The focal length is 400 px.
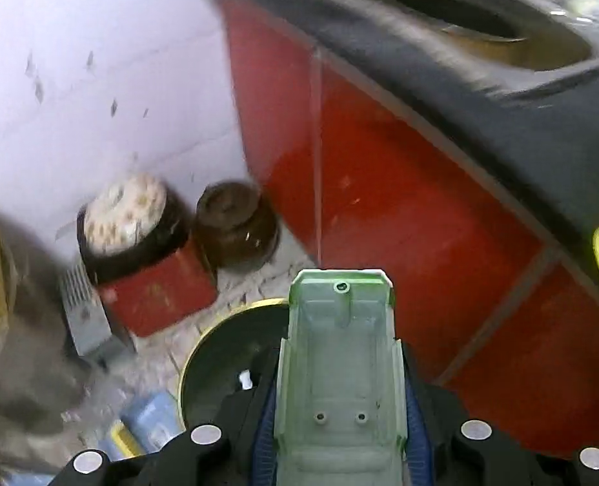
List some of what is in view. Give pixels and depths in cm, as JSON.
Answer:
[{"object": "yellow-rimmed bin", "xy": [212, 365], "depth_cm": 50.9}, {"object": "green plastic shell", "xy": [339, 410], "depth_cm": 9.7}]

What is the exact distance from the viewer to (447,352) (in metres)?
0.576

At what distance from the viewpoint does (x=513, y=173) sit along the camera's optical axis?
0.257 m

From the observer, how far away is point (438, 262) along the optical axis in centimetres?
48.3

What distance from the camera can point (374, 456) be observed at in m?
0.086

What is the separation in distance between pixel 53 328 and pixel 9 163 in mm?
403

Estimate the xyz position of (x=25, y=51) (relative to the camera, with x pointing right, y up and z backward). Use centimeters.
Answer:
(-55.1, 38.0, -58.0)

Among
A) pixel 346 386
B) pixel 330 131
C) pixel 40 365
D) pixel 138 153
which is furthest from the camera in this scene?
pixel 138 153

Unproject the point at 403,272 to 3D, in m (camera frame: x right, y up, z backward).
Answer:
(0.157, -0.045, -0.584)

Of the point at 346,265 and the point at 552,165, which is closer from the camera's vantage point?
the point at 552,165

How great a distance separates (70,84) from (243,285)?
2.255 ft

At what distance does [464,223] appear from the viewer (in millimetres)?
400

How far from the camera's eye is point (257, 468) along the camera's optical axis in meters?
0.076

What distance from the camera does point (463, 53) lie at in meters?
0.336

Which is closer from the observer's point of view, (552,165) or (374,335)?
(374,335)

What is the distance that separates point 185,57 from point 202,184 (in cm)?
38.9

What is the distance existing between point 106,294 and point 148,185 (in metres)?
0.261

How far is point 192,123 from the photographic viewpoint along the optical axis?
943 millimetres
